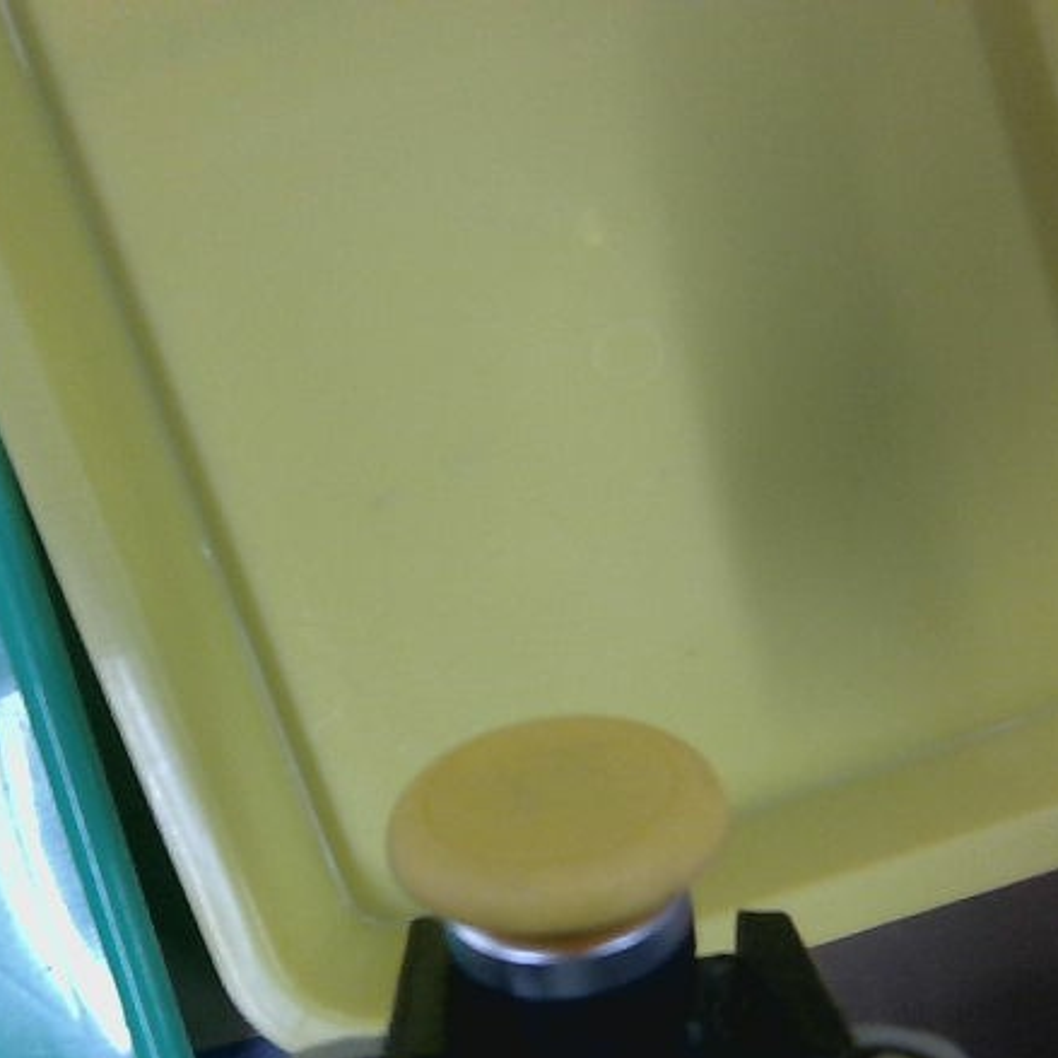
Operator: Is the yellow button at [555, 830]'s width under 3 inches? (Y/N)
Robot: Y
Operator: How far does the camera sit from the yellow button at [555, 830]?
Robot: 135 millimeters
